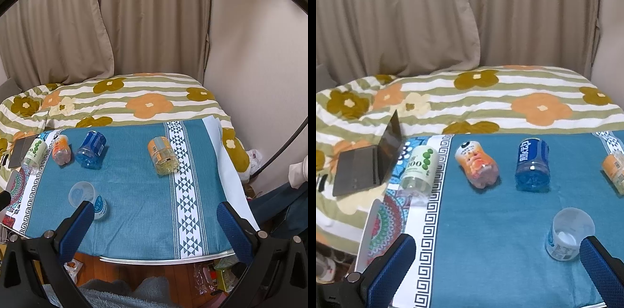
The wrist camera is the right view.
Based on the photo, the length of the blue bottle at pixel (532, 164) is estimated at 10.4 cm.
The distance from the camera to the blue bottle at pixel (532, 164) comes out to 32.8 cm.
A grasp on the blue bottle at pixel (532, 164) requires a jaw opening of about 5.6 cm.
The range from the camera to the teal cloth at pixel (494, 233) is 31.6 cm.
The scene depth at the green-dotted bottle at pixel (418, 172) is 32.4 cm.
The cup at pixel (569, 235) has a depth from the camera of 29.7 cm.
